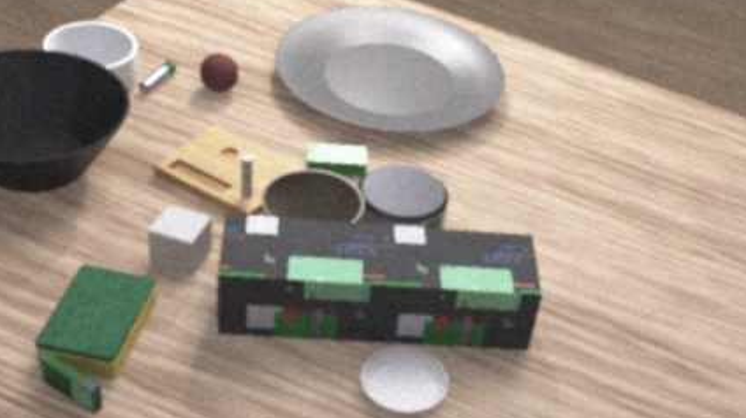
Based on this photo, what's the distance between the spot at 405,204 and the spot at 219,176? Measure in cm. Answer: 18.1
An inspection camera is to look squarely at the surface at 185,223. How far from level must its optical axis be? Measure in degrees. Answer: 90
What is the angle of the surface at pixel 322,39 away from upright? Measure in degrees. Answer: 71
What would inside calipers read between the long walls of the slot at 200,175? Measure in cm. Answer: 1.7
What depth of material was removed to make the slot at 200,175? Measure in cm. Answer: 0.7
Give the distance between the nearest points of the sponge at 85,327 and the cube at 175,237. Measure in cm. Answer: 3.8
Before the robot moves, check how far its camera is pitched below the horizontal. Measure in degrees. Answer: 38
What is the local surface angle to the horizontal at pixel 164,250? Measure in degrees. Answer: 90
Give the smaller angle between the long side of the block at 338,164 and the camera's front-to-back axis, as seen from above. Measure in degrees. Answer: 84
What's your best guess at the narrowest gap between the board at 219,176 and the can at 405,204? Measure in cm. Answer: 6.2
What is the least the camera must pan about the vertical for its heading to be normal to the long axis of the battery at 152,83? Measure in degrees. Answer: 65
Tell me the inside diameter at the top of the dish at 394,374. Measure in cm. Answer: 6.7
